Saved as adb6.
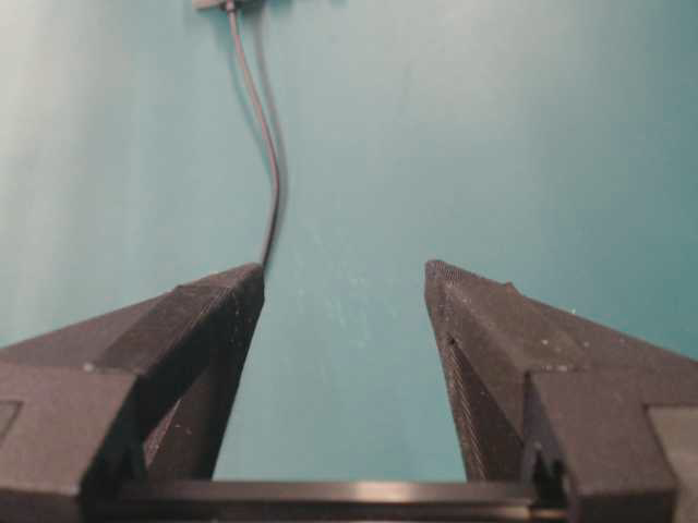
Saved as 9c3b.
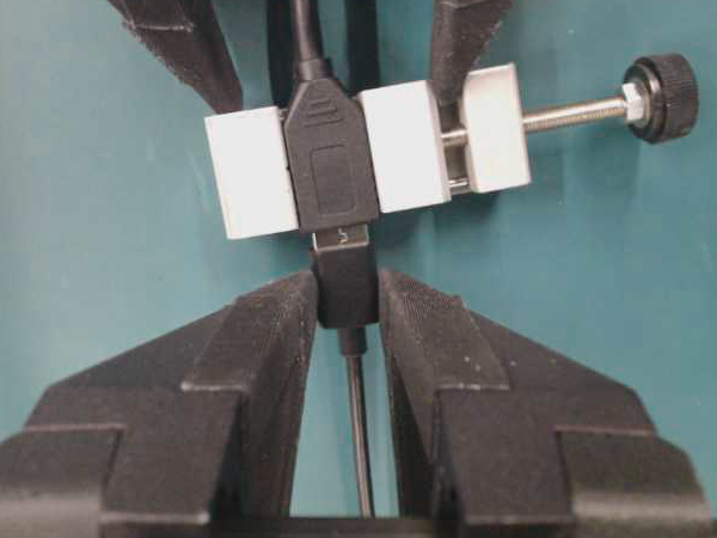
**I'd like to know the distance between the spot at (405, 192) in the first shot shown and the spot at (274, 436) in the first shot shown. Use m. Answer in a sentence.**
The distance of the spot at (405, 192) in the first shot shown from the spot at (274, 436) in the first shot shown is about 0.135 m.

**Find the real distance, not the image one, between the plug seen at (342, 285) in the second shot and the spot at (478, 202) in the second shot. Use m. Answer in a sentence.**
The Euclidean distance from the plug seen at (342, 285) in the second shot to the spot at (478, 202) in the second shot measures 0.038 m.

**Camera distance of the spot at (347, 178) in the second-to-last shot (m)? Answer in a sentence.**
The depth at the spot at (347, 178) in the second-to-last shot is 0.353 m.

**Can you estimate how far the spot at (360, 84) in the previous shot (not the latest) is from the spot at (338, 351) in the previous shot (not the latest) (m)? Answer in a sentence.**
The vector from the spot at (338, 351) in the previous shot (not the latest) to the spot at (360, 84) in the previous shot (not the latest) has a length of 0.167 m.

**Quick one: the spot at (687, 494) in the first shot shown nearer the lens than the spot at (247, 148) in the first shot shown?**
yes

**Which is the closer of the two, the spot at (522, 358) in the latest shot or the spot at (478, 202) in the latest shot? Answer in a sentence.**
Between the spot at (522, 358) in the latest shot and the spot at (478, 202) in the latest shot, the one that comes first in depth is the spot at (522, 358) in the latest shot.

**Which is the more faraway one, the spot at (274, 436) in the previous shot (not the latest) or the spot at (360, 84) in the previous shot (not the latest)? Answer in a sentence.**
Of the pair the spot at (274, 436) in the previous shot (not the latest) and the spot at (360, 84) in the previous shot (not the latest), the one farther out is the spot at (360, 84) in the previous shot (not the latest).

